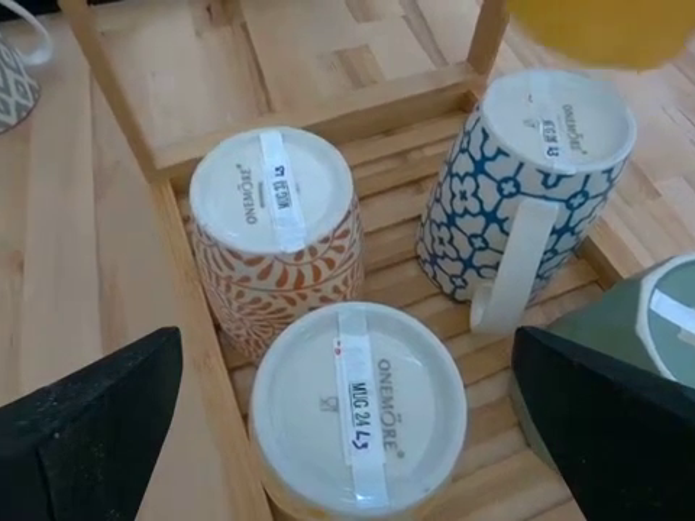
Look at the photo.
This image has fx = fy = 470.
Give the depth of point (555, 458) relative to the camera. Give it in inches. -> Close to 3.8 inches.
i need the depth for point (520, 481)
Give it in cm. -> It's about 23.1 centimetres away.
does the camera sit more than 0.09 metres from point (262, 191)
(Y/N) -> Y.
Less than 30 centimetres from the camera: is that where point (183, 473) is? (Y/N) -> Y.
